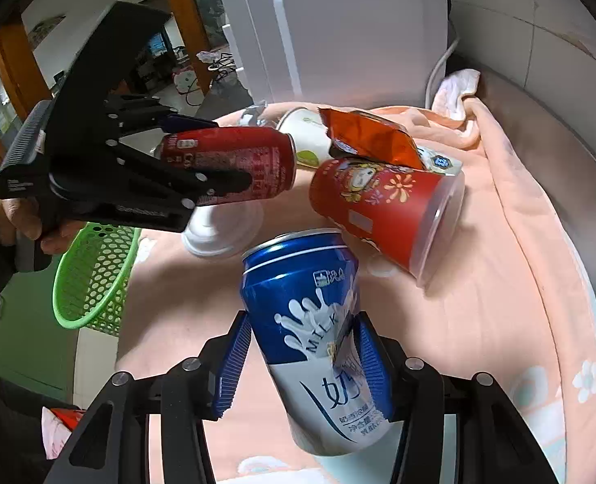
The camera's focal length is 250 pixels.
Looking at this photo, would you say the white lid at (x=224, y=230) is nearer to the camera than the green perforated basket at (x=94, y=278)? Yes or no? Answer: Yes.
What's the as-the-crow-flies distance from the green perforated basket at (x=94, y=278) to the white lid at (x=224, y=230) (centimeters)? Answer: Close to 45.1 cm.
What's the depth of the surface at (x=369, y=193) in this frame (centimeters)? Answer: Around 16.5 cm.
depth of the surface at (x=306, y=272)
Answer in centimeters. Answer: Depth: 9.4 cm.
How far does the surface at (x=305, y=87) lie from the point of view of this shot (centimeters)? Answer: Looks like 29.0 cm.
